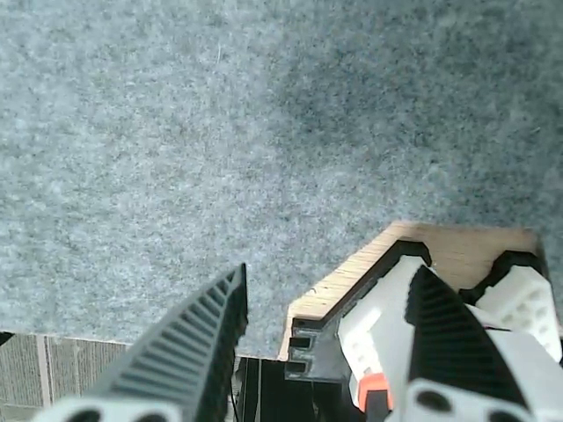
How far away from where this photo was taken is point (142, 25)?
5.94 inches

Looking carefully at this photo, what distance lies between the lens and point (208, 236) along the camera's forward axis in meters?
0.188

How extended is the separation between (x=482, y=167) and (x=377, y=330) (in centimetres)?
8.5

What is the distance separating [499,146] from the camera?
0.170 m

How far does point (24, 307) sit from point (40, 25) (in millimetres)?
135

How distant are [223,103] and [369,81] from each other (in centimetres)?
6.0

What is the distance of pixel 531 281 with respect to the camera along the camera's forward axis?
187mm

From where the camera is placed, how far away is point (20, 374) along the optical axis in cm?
110.0

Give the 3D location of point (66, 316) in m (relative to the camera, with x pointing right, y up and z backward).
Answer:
(-0.109, -0.053, -0.204)

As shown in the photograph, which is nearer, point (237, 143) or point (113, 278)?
point (237, 143)

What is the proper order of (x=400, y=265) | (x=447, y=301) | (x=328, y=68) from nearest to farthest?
(x=447, y=301), (x=328, y=68), (x=400, y=265)

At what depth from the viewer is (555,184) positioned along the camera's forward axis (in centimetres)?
17.9

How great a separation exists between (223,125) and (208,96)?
0.013 metres

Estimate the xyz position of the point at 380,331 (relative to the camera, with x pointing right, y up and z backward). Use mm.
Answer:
(44, -53, -176)

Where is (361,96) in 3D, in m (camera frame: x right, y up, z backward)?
(0.033, 0.047, -0.161)

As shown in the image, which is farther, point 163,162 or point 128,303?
point 128,303

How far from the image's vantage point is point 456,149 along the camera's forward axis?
16.9cm

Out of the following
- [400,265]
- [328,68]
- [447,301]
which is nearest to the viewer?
[447,301]

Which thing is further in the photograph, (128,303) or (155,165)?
(128,303)

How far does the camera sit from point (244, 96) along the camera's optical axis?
0.162 metres

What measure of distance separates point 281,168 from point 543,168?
0.116 meters

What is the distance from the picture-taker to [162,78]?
159 millimetres

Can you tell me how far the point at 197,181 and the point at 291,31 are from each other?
0.073 meters
